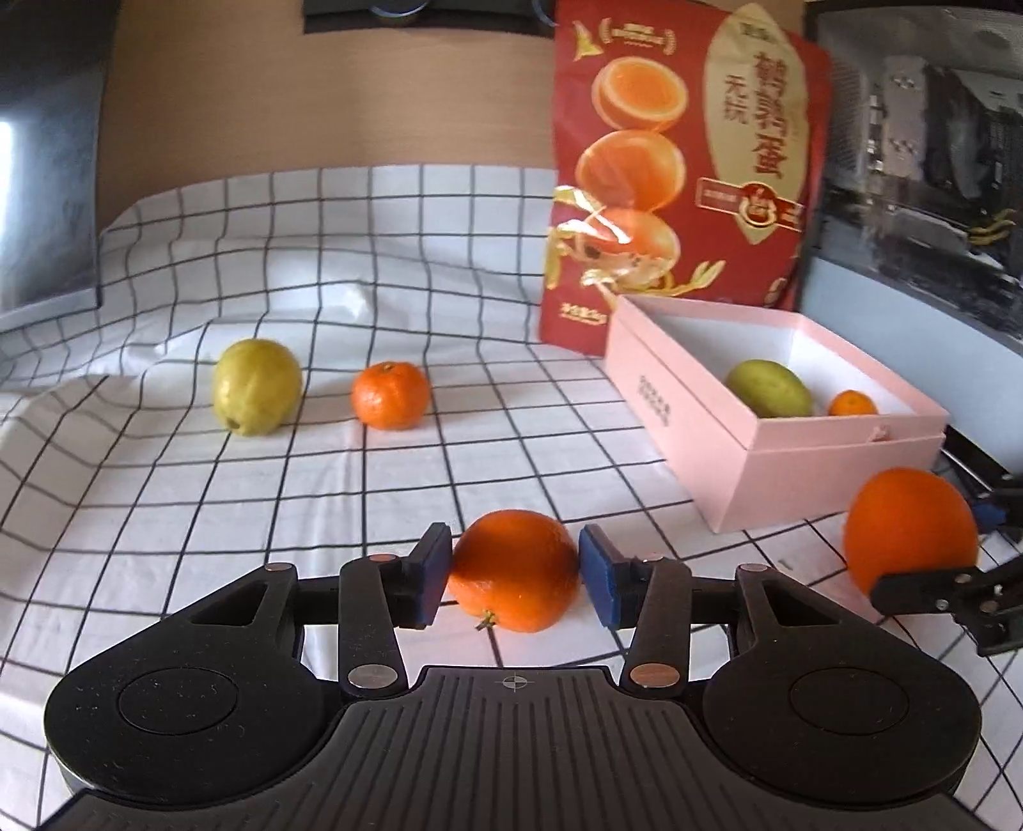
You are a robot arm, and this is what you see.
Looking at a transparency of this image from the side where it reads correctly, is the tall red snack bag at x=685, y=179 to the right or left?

Right

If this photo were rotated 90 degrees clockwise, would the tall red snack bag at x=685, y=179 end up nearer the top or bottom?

Bottom

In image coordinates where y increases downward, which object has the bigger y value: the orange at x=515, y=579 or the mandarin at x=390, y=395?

The orange

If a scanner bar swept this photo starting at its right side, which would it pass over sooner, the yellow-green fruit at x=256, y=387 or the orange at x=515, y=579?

The orange

